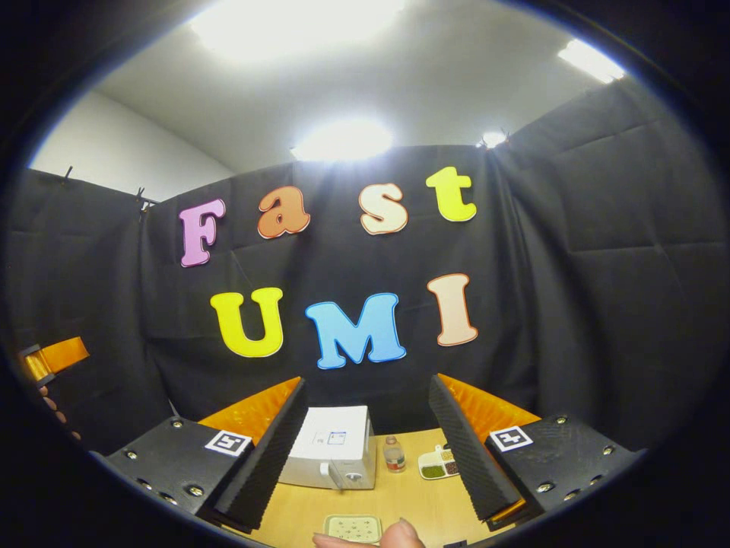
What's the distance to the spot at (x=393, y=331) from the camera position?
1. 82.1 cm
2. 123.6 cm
1
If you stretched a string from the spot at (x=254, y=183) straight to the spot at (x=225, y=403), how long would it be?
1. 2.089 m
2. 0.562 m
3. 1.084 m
3
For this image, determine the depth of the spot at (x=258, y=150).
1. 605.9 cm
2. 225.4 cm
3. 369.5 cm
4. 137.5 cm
2
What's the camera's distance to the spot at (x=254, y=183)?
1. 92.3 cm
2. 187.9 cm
1
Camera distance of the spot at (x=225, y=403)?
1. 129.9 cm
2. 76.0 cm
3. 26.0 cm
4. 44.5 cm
2
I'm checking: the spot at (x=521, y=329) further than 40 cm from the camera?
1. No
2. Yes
2
